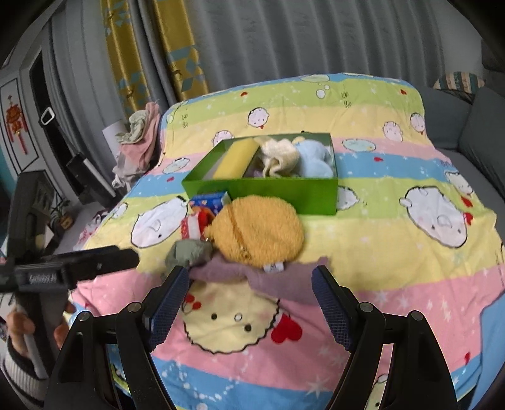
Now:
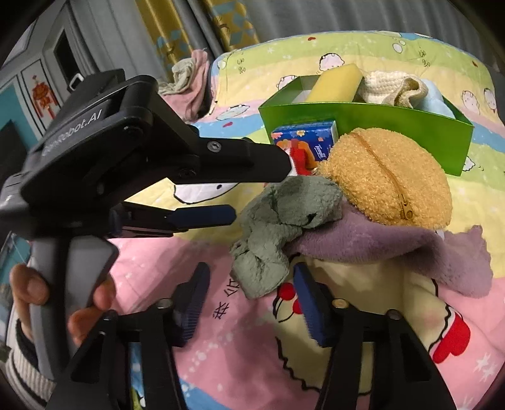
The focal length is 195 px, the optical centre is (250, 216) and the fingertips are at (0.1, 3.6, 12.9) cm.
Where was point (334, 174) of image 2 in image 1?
[211, 234]
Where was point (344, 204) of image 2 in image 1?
[213, 252]
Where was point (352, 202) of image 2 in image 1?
[219, 250]
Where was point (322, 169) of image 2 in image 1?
[206, 231]
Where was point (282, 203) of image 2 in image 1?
[177, 254]
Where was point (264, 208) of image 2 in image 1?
[170, 256]
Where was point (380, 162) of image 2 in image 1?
[235, 227]
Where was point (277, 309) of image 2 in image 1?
[184, 307]
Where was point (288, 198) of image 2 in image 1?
[179, 251]
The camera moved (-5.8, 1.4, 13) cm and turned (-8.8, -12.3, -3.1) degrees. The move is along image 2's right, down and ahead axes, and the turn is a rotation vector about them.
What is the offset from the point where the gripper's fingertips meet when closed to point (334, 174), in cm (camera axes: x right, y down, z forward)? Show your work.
In image 1: (211, 234)
Lens distortion: too large to triangulate
Estimated depth: about 13.1 cm
Right of the camera: about 6.1 cm
Down from the camera: about -3.1 cm
From the fingertips = (right, down, depth) - fingertips = (6.1, -3.1, 13.1) - (0.1, 3.6, 12.9) = (6.0, -6.7, 0.2) cm
Would closing now pinch that exact spot? no
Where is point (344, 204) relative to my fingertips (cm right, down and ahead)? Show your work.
In image 1: (213, 252)
Lens distortion: too large to triangulate
Estimated depth: about 11.9 cm
Right of the camera: about 6.2 cm
Down from the camera: about -0.7 cm
From the fingertips = (right, down, depth) - fingertips = (6.2, -0.7, 11.9) - (0.1, 3.6, 12.9) = (6.1, -4.3, -1.0) cm
Would closing now pinch that exact spot? no
